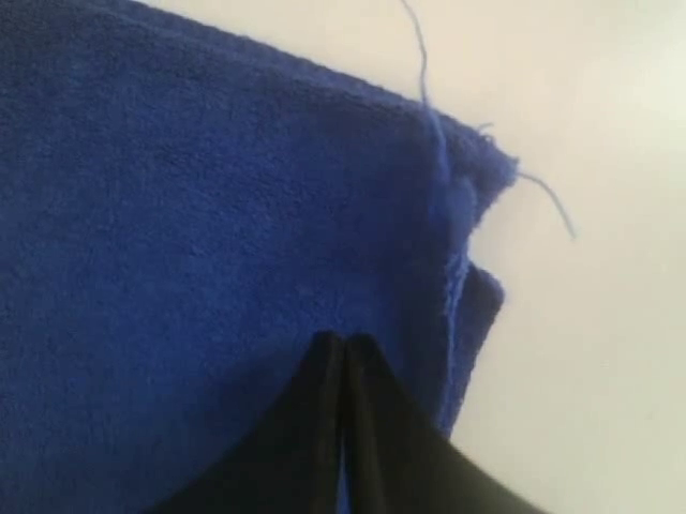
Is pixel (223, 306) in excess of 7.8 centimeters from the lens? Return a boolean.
True
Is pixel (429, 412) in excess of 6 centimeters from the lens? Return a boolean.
True
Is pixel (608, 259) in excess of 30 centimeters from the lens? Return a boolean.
False
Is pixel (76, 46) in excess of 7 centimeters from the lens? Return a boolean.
True
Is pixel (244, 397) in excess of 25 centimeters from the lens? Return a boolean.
False
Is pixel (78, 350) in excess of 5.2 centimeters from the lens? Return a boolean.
True
